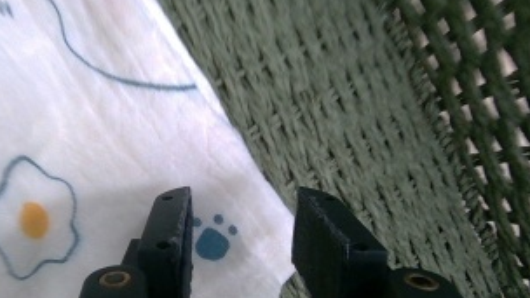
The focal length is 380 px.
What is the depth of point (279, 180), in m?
0.146
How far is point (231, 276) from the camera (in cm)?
14.1
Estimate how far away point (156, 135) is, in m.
0.134
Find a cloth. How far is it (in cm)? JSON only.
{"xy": [32, 114], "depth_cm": 12.4}
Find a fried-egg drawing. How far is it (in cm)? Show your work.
Pixel: (27, 227)
Edge pixels: (6, 264), (59, 178)
Size in the image = √((59 - 6)² + (264 - 178)²) = 101 px
Real size ≈ 3.2 cm
Distance from the camera = focal length · real size / size in the image = 380 · 3.2 / 101 = 12.0 cm
